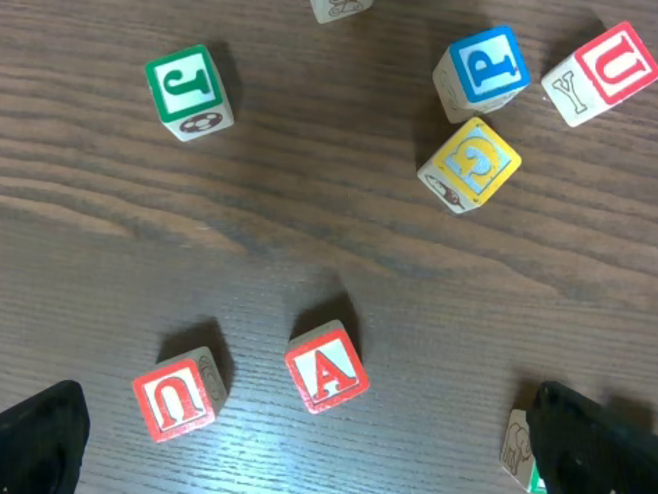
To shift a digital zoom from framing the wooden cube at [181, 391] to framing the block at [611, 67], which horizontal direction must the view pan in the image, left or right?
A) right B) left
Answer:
A
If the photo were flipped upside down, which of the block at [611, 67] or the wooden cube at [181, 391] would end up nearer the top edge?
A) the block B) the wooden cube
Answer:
B
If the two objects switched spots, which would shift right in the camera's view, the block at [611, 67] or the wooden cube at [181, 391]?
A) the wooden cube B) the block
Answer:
A
